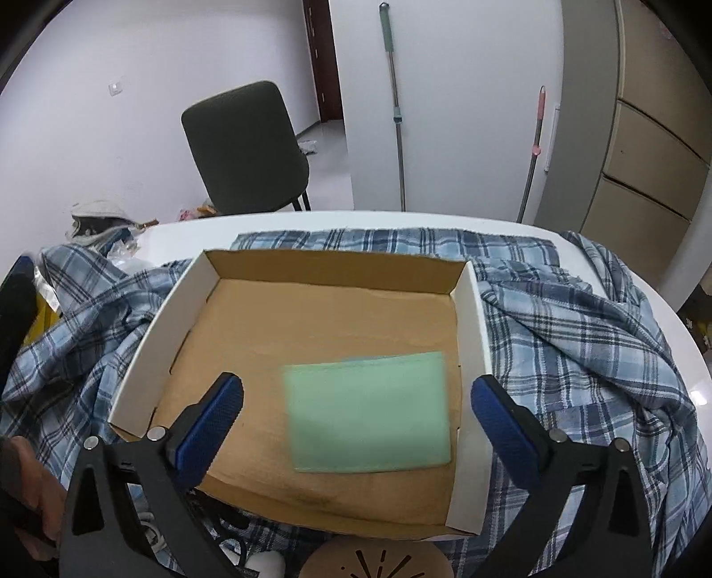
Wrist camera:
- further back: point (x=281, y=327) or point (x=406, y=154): Point (x=406, y=154)
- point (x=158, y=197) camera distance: 1.406 m
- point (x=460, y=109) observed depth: 0.878 m
